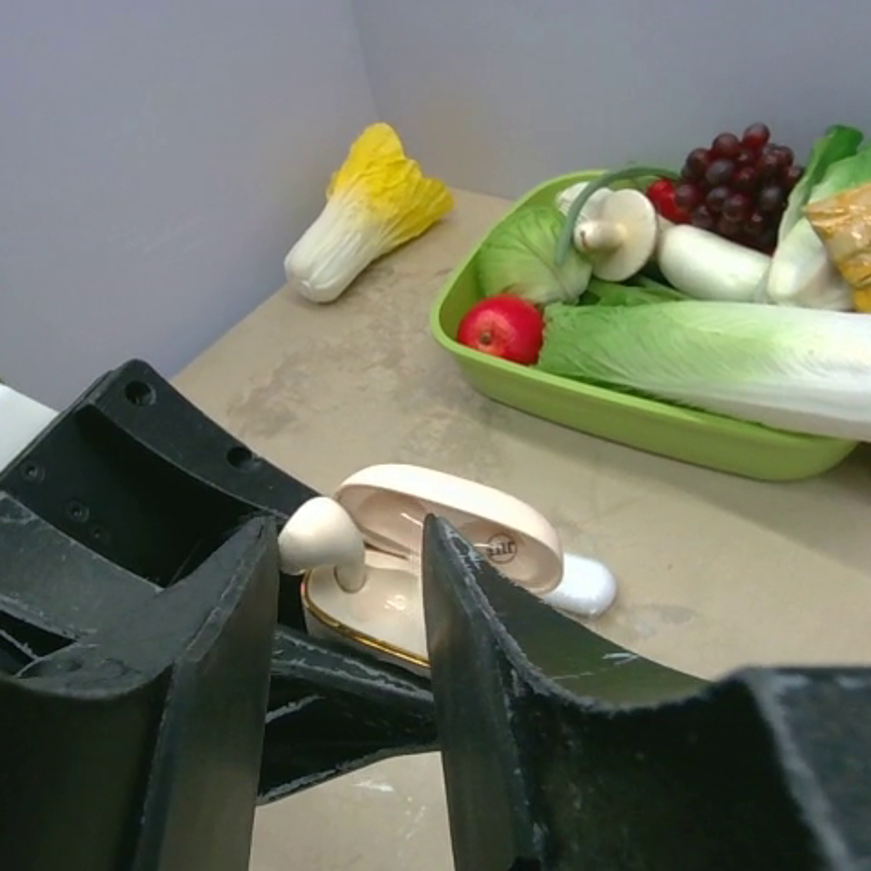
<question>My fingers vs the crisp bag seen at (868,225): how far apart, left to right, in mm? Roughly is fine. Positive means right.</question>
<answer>315</answer>
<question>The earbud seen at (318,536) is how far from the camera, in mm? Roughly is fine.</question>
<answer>154</answer>
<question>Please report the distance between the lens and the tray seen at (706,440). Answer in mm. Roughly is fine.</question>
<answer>495</answer>
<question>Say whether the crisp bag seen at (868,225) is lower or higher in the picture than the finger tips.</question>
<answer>higher</answer>
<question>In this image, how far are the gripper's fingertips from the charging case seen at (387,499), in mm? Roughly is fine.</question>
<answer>14</answer>
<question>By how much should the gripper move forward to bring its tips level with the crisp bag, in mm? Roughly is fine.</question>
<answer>299</answer>
